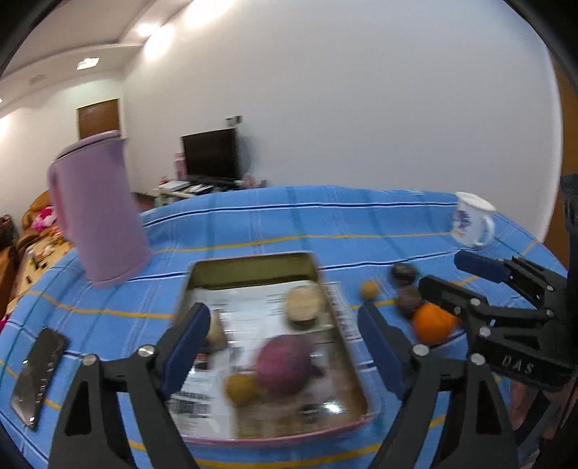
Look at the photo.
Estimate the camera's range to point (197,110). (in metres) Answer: Roughly 1.797 metres from the viewpoint.
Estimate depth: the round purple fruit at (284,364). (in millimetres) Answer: 137 millimetres or so.
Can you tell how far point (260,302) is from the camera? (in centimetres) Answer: Somewhere near 25.1 centimetres.
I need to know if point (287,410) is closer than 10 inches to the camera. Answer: yes
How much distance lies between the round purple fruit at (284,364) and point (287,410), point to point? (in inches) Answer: Straight line: 1.9 inches.
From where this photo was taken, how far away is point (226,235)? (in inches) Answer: Maybe 14.6 inches.
